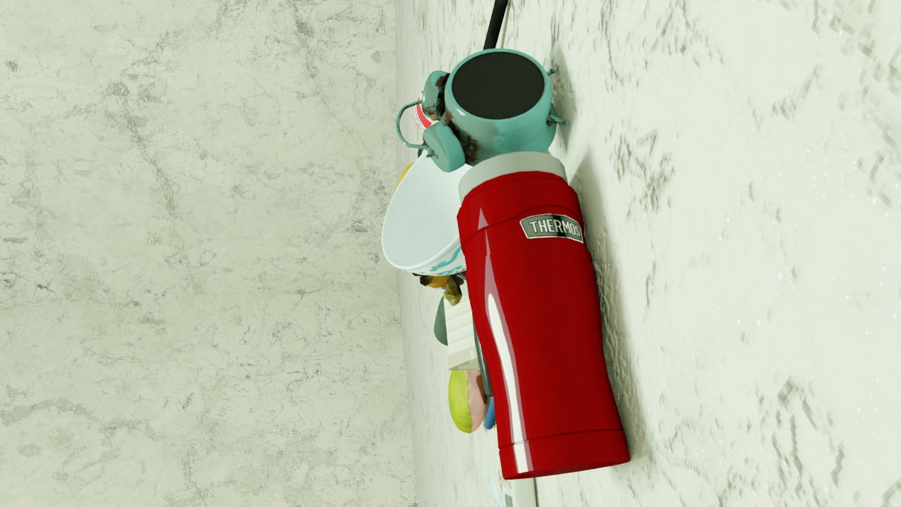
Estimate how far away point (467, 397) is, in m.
0.850
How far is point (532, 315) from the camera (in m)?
0.388
